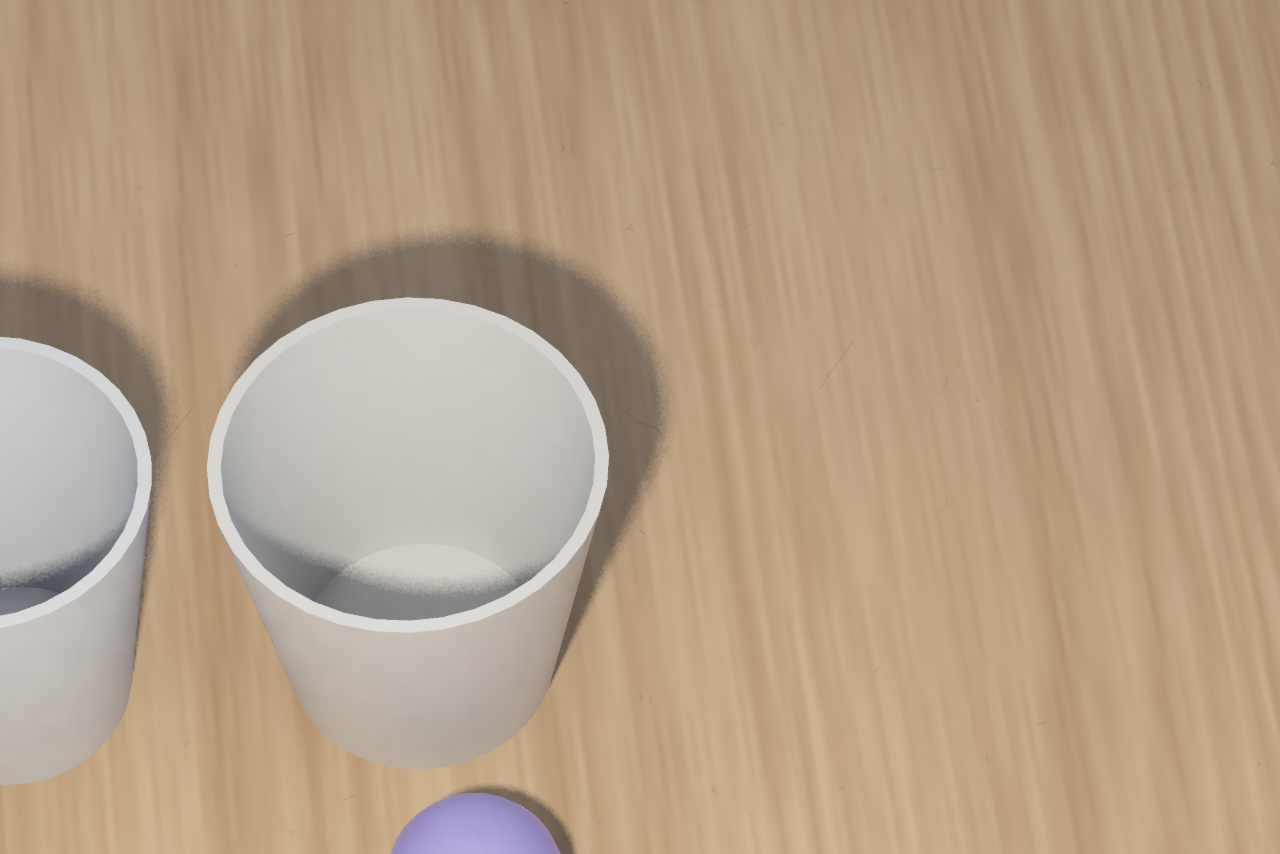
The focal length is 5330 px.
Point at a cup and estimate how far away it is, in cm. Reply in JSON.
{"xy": [411, 520], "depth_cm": 123.7}
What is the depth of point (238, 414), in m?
1.17
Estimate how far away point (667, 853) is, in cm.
120.1
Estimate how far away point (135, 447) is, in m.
1.16
